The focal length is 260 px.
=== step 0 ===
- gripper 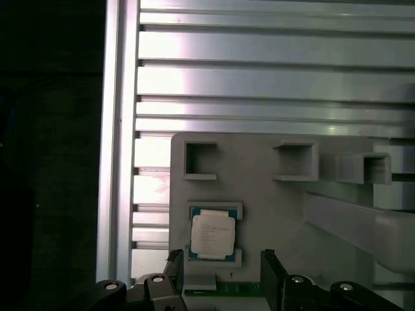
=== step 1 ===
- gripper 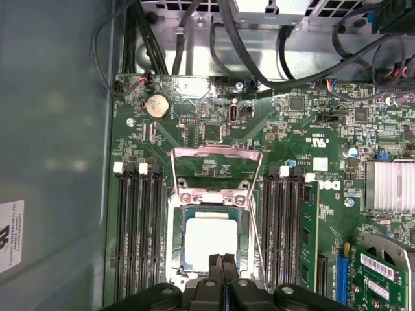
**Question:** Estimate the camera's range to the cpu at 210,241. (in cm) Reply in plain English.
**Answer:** The distance from the camera to the cpu at 210,241 is 22 cm.

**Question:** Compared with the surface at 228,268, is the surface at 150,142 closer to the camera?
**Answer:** No

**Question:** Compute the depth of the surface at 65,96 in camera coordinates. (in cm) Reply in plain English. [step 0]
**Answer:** Measured from the camera, the surface at 65,96 is 112 cm away.

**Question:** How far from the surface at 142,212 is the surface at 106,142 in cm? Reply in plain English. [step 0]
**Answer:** The surface at 106,142 and the surface at 142,212 sit about 9 cm from each other.

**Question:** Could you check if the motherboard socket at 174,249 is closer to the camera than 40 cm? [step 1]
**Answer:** Yes

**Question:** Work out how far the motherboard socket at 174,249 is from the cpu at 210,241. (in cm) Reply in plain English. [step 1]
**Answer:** The distance from the motherboard socket at 174,249 to the cpu at 210,241 is 3 cm.

